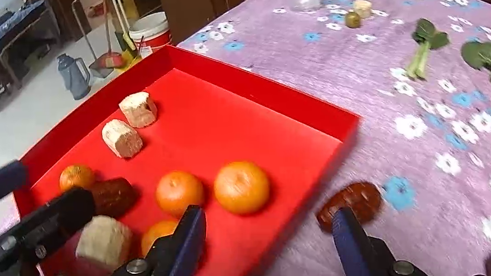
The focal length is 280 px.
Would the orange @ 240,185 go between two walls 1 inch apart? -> No
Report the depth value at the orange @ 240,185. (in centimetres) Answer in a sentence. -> From where the picture was taken, the orange @ 240,185 is about 17.5 centimetres away.
